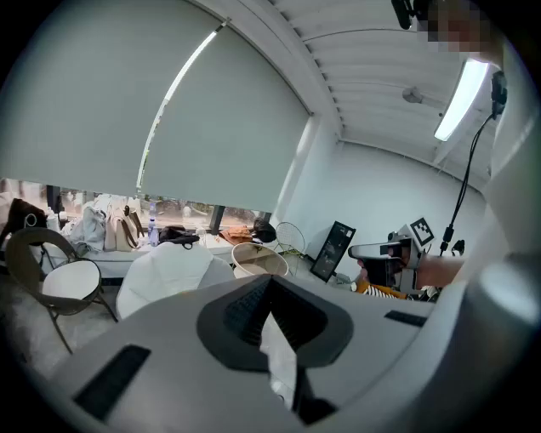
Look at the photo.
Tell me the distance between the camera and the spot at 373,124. The spot at 373,124 sits about 158 cm away.
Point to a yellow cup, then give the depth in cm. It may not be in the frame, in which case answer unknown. unknown
